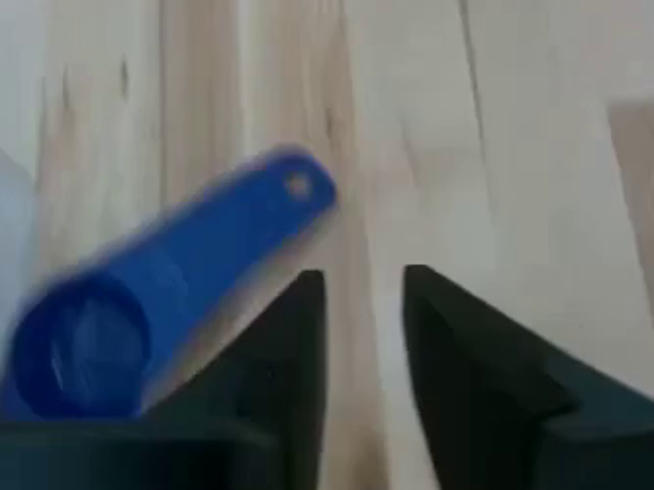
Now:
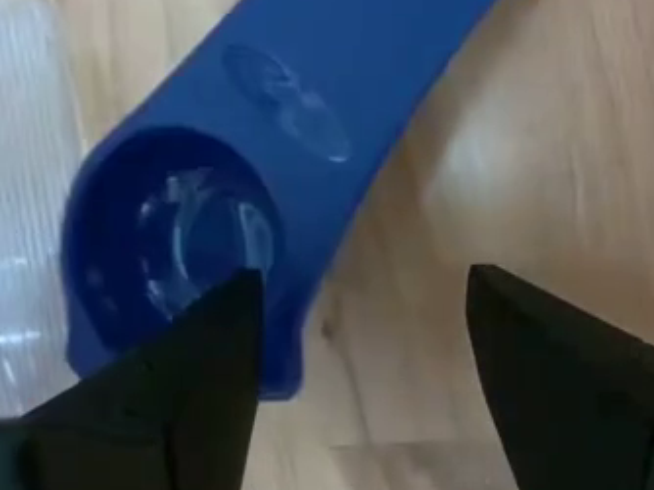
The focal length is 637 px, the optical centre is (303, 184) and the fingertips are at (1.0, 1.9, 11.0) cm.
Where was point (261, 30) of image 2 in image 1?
[170, 251]
